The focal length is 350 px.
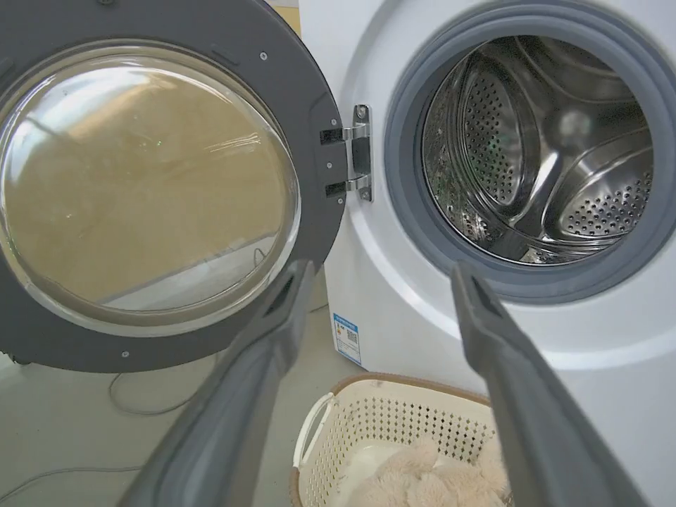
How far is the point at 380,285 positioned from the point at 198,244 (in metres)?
0.29

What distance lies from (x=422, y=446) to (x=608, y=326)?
30.2 centimetres

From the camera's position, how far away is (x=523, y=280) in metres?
0.42

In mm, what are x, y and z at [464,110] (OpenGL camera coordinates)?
(288, 329, -759)

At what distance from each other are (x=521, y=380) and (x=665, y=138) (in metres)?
0.33

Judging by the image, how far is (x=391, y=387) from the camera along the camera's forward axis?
55.8cm

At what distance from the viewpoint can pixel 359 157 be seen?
0.51 meters

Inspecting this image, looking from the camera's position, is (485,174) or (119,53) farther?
(485,174)

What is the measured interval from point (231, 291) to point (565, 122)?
666 mm

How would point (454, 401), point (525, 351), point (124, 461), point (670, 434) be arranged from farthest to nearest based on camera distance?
point (124, 461), point (454, 401), point (670, 434), point (525, 351)

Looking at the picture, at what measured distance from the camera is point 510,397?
6.6cm

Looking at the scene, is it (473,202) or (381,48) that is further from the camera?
(473,202)

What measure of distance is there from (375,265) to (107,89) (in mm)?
401

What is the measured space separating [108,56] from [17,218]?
0.566ft

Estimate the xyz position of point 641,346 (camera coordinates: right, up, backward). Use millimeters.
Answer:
(326, -101, -333)

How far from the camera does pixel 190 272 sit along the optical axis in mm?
408

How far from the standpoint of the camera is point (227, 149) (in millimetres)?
381

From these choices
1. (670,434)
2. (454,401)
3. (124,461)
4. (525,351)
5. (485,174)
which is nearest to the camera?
(525,351)

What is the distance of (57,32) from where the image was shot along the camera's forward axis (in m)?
0.31

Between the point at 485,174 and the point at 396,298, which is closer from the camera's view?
the point at 396,298

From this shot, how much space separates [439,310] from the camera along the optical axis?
53.2cm

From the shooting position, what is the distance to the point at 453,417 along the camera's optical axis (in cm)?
53.3

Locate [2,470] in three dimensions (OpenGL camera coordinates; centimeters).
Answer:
(-59.8, -38.6, -63.8)
